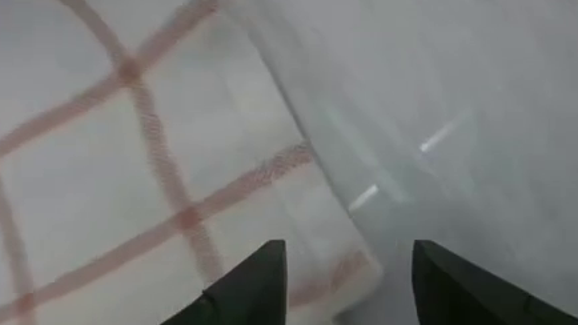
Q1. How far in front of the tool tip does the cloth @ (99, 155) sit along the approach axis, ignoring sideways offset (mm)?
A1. That'd be 47 mm.

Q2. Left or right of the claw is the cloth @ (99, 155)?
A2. Should be left.

